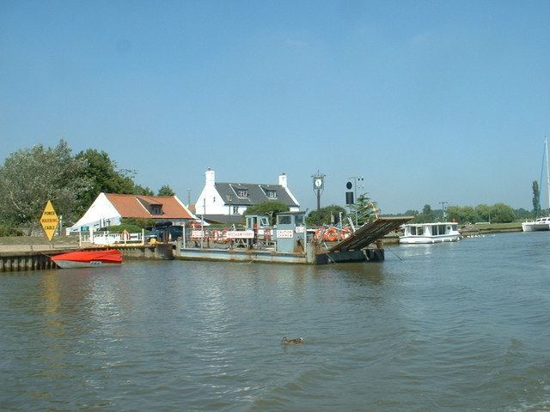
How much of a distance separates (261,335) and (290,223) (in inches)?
793

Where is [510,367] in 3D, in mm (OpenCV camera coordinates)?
(4061, 2799, 10133)

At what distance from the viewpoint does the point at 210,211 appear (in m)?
79.6

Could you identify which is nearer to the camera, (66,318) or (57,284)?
(66,318)

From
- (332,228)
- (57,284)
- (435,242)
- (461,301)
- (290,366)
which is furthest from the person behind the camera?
(435,242)

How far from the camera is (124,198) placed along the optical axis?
6456cm

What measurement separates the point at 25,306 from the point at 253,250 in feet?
59.3

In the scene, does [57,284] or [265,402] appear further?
[57,284]

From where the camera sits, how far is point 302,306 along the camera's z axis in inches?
678

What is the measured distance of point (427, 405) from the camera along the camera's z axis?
27.6ft

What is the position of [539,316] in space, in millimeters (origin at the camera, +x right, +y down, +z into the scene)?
(6728, 2811, 14930)

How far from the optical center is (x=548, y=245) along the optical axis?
49562 mm

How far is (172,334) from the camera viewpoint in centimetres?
1351

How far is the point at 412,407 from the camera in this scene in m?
8.35

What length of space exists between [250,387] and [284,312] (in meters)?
6.97

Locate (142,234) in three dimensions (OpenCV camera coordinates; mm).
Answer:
(-10458, 2268, 46188)

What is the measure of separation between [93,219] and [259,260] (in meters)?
34.2

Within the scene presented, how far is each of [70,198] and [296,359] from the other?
51.1 metres

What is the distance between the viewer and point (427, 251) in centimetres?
4866

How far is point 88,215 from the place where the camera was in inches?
2507

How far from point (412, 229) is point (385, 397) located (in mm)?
60040

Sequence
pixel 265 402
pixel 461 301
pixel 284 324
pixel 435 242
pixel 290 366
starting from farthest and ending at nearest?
pixel 435 242, pixel 461 301, pixel 284 324, pixel 290 366, pixel 265 402

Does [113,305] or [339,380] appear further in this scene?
[113,305]
